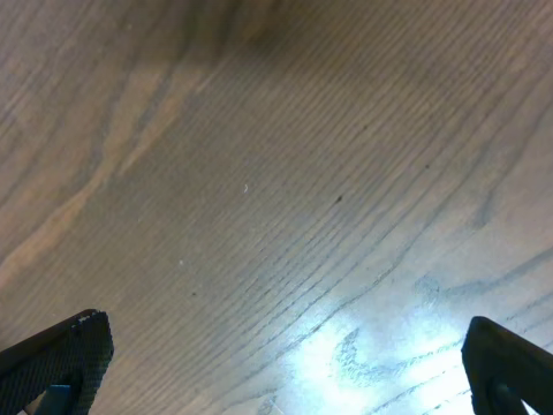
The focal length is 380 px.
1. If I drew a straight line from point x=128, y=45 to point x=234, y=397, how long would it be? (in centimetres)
24.8 centimetres
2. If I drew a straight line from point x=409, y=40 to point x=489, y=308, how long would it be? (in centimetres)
17.1 centimetres
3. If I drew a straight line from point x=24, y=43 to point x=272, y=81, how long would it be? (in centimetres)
16.8 centimetres
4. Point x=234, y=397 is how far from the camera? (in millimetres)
266 millimetres
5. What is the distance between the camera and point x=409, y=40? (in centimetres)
21.5 centimetres
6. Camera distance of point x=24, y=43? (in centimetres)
24.7 centimetres
